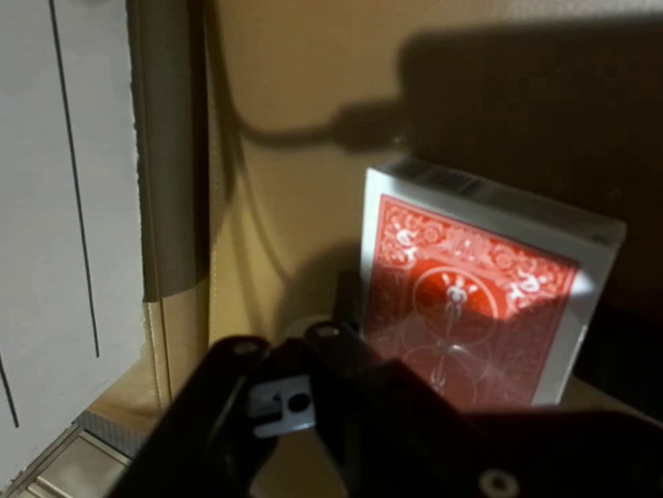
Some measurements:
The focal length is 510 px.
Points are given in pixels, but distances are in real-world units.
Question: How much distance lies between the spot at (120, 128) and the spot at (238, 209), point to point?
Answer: Straight line: 5.5 cm.

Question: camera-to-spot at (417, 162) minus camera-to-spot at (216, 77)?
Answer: I'd say -4.2 cm.

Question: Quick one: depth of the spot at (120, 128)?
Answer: It's roughly 21.0 cm from the lens.

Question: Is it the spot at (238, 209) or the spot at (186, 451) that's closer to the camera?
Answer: The nearer one is the spot at (186, 451).

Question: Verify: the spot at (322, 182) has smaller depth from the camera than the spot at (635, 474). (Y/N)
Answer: N

